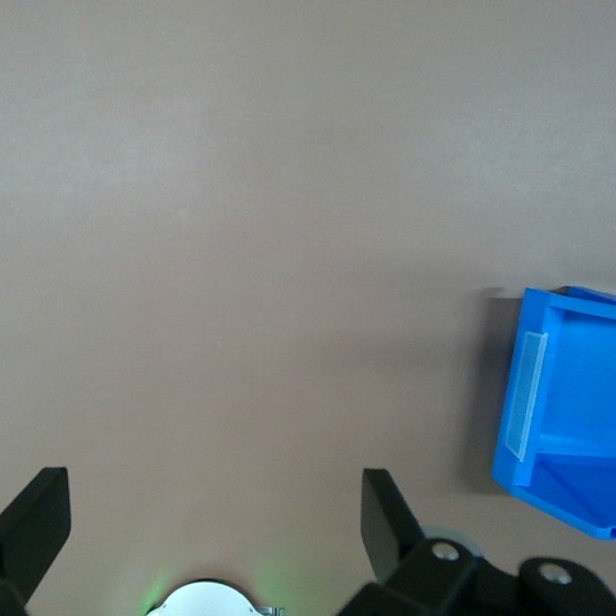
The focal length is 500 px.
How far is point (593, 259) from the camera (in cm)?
59.2
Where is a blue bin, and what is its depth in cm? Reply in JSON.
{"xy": [575, 442], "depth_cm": 63.4}
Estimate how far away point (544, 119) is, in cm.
56.4
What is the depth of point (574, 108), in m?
0.560
